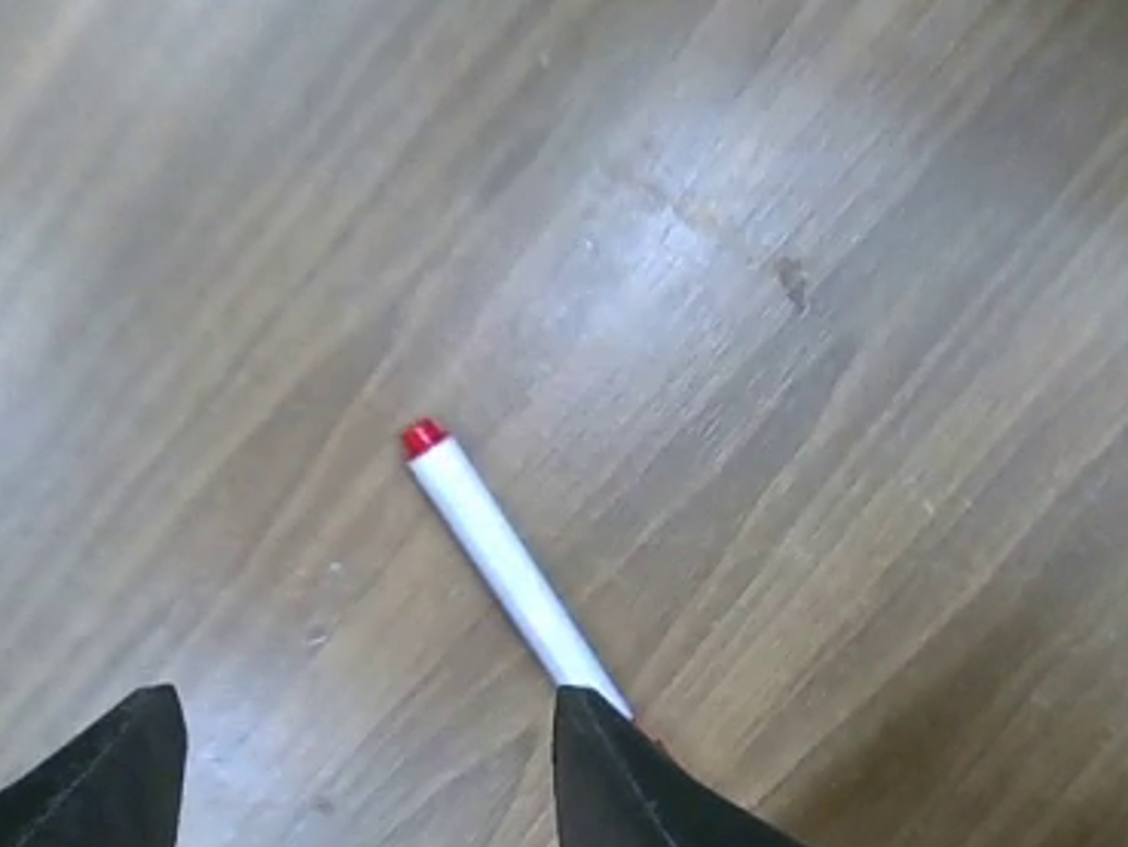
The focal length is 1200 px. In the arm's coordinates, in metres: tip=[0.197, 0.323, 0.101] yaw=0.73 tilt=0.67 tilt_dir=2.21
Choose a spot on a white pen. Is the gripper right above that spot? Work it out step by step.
White pen: at (512, 567)
Where the gripper would land: (346, 566)
Offset right in the image ≈ 0.033 m
Offset up in the image ≈ 0.000 m
Image right, in the arm's axes = (cos(yaw), sin(yaw)) = (cos(0.73), sin(0.73)) = (0.745, 0.667)
Image up, in the arm's axes = (-sin(yaw), cos(yaw)) = (-0.667, 0.745)
Move = offset right × image right + offset up × image up = 0.033 × (0.745, 0.667) + 0.000 × (-0.667, 0.745) = (0.025, 0.022) m
Target = tip + move = (0.197, 0.323) + (0.025, 0.022) = (0.222, 0.345) m
Length of the move = √(0.025² + 0.022²) = 0.033 m
Lined up (within 0.02 m)? 0.033 ≥ 0.02, so no
